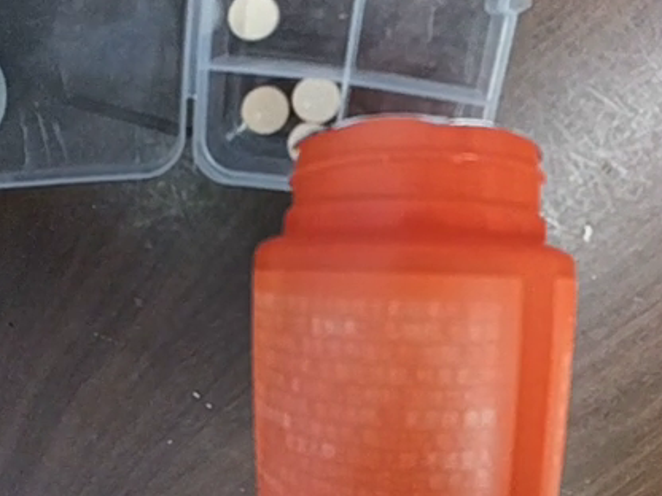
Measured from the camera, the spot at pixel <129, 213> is 14.5 centimetres away.
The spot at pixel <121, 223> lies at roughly 14.6 centimetres from the camera.
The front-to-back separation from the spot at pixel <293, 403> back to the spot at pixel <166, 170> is 6.9 centimetres.
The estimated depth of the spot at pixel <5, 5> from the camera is 12.0 centimetres.
